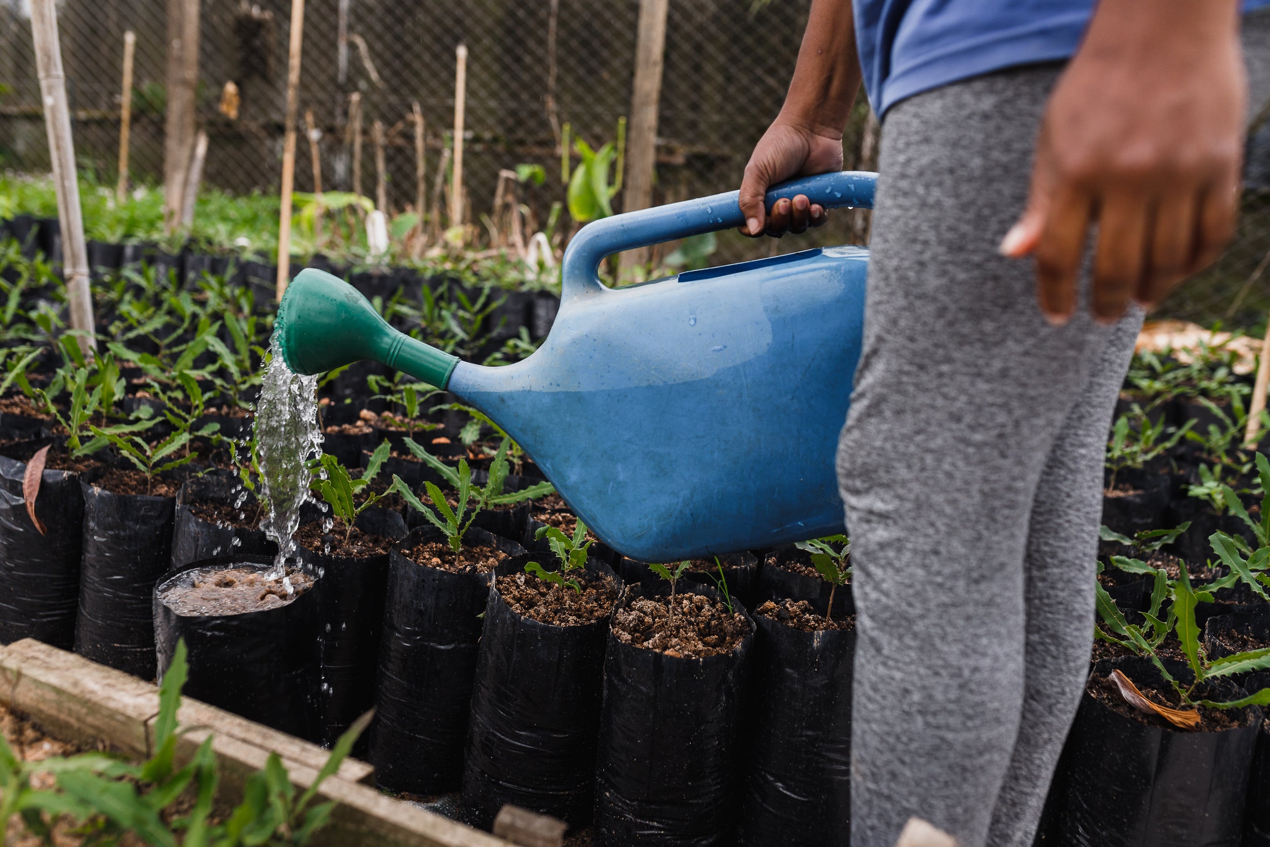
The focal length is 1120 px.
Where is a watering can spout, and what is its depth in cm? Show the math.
Pixel: (348, 332)
Endpoints: (278, 306), (452, 372)
Size in the image = sqrt((452 - 278)^2 + (372 - 306)^2) = 186 px
Actual size ≈ 14.8 cm
Depth = focal length * actual size / size in the image = 1120 * 14.8 / 186 = 89.1 cm
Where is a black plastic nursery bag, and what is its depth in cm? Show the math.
Pixel: (427, 667)
Endpoints: (409, 791), (442, 535)
Size in the image = sqrt((442 - 409)^2 + (791 - 535)^2) = 258 px
Actual size ≈ 25.2 cm
Depth = focal length * actual size / size in the image = 1120 * 25.2 / 258 = 109.4 cm
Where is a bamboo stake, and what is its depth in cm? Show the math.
Pixel: (458, 136)
Endpoints: (456, 225), (461, 44)
Size in the image = sqrt((461 - 456)^2 + (225 - 44)^2) = 181 px
Actual size ≈ 49.4 cm
Depth = focal length * actual size / size in the image = 1120 * 49.4 / 181 = 305.7 cm
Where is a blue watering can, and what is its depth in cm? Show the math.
Pixel: (657, 380)
Endpoints: (286, 354), (850, 390)
Size in the image = sqrt((850 - 286)^2 + (390 - 354)^2) = 565 px
Actual size ≈ 42.6 cm
Depth = focal length * actual size / size in the image = 1120 * 42.6 / 565 = 84.4 cm
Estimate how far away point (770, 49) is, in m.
4.26
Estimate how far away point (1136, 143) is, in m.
0.54
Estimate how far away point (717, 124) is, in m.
4.42
